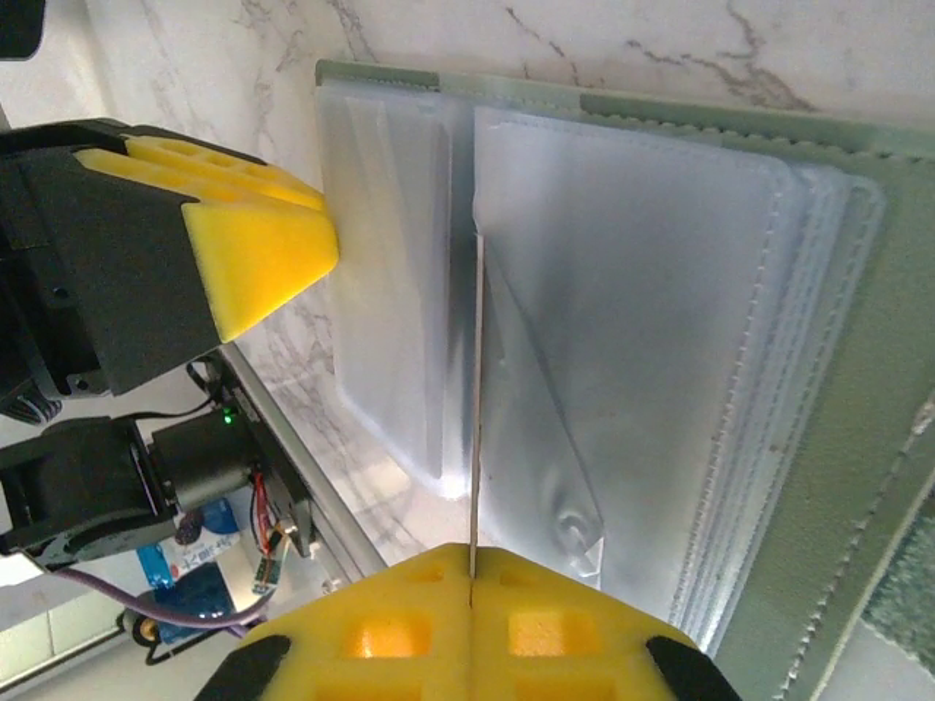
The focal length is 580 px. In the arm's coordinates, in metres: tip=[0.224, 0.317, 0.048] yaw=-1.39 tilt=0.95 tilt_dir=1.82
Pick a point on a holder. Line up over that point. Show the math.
Holder: pixel (701, 116)
Spot straight below the gripper: (586, 511)
Offset right in the image ≈ 0.003 m
Offset up in the image ≈ 0.069 m
Image right, in the arm's axes = (cos(yaw), sin(yaw)) = (cos(-1.39), sin(-1.39)) = (0.180, -0.984)
Image up, in the arm's axes = (-sin(yaw), cos(yaw)) = (0.984, 0.180)
Move = offset right * image right + offset up * image up = 0.003 * (0.180, -0.984) + 0.069 * (0.984, 0.180) = (0.068, 0.009) m
New position = tip + move = (0.224, 0.317) + (0.068, 0.009) = (0.292, 0.326) m
Distance to move = sqrt(0.068^2 + 0.009^2) = 0.069 m
Lined up before the move (within 0.02 m)? 0.069 >= 0.02, so no
